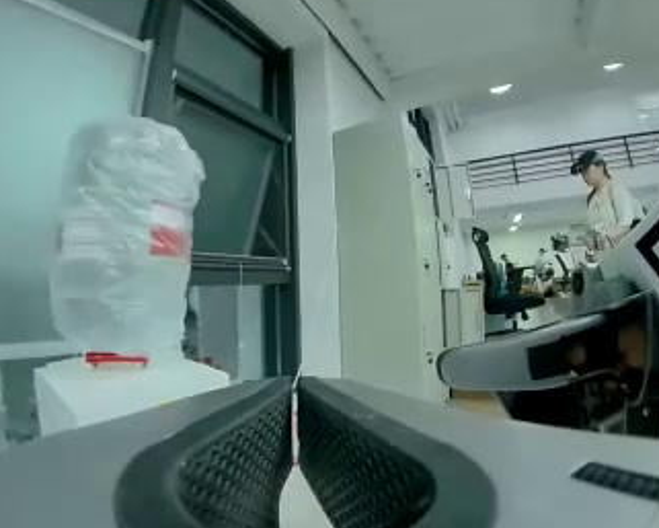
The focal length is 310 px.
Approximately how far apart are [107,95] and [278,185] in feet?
3.810

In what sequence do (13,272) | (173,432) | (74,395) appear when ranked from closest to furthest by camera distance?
(173,432)
(74,395)
(13,272)

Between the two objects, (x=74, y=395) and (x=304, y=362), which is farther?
(x=304, y=362)

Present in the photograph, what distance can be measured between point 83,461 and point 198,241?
5.154 ft

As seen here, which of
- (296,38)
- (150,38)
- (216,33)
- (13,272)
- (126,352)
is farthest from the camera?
(296,38)

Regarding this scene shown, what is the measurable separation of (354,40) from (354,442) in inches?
108.84

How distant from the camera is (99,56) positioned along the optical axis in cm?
95.9

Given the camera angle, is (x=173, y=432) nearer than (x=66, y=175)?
Yes

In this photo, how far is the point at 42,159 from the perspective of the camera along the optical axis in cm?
81.1

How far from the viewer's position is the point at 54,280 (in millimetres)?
450

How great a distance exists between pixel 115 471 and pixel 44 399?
638 mm

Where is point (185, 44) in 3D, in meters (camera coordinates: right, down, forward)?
(-0.811, -1.265, 1.393)

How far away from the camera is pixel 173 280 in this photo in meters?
0.611

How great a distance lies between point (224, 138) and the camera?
1.645m

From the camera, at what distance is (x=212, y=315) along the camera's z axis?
1624 mm

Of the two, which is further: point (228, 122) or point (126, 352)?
point (228, 122)

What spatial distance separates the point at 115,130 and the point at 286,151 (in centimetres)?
160.4

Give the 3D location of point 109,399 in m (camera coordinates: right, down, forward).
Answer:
(-0.369, 0.246, 0.439)

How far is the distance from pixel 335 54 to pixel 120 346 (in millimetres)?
2337

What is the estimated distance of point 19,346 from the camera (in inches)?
29.81

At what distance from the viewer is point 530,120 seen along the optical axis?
3316 mm

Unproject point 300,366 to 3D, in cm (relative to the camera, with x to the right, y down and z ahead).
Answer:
(-17.5, 66.1, 194.3)

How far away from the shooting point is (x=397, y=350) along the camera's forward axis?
164.5 centimetres
